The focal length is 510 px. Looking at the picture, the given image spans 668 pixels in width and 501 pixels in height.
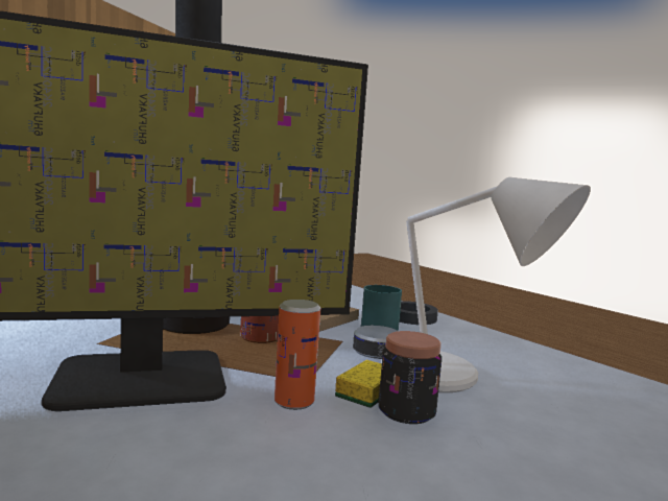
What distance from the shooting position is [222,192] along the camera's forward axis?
27.51 inches

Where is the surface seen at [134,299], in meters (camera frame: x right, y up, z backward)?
(-0.268, -0.065, -0.685)

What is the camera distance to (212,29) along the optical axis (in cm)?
87.5

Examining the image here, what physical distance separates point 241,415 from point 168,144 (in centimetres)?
35.9

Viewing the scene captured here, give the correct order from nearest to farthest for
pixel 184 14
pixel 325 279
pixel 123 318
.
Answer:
1. pixel 123 318
2. pixel 325 279
3. pixel 184 14

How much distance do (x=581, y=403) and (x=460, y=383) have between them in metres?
0.176

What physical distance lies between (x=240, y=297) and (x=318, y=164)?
0.222 m

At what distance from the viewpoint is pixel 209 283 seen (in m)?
0.713

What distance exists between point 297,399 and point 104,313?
0.280 m

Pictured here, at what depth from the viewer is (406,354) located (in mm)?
624

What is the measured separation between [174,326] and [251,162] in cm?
37.1

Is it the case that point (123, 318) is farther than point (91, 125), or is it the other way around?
point (123, 318)

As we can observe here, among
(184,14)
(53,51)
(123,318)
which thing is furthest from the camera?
(184,14)

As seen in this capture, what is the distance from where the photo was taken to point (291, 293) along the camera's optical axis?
0.752 metres

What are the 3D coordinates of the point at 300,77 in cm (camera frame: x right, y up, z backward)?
(-4.7, 23.9, -70.6)

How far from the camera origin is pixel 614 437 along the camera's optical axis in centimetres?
63.9

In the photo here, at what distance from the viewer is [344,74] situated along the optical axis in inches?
28.52

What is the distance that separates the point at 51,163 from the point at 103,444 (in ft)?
1.120

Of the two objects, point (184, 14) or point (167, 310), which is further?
point (184, 14)

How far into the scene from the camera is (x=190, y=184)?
26.93 inches

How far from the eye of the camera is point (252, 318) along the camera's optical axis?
88.5 cm

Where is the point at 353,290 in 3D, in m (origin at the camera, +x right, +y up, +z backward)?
(0.052, -0.107, -1.364)
